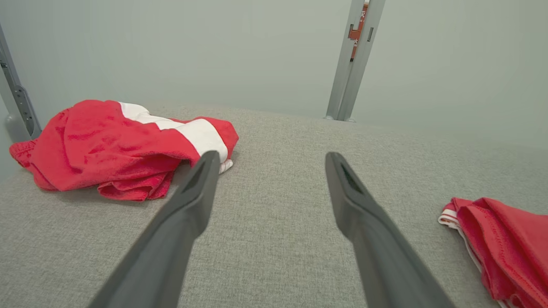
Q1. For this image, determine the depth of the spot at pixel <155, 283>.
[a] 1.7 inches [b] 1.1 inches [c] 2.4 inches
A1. [c] 2.4 inches

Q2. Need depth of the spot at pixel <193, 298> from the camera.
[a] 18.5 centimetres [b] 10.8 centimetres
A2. [a] 18.5 centimetres

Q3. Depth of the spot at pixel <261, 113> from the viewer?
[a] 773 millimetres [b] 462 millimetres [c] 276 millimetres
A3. [b] 462 millimetres

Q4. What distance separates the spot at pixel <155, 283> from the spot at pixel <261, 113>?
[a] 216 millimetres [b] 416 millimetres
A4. [b] 416 millimetres

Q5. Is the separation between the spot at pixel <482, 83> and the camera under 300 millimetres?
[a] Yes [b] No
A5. [b] No

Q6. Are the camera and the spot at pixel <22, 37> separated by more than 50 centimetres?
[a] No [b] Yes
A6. [b] Yes

